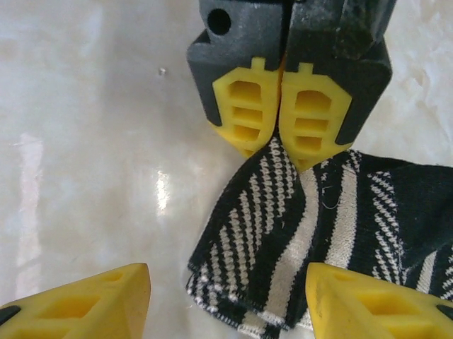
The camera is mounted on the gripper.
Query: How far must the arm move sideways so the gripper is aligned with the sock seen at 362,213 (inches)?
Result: 2.6 to the right
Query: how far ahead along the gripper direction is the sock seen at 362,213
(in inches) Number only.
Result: 1.8
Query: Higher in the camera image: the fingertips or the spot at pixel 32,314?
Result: the fingertips
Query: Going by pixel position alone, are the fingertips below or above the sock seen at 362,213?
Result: below
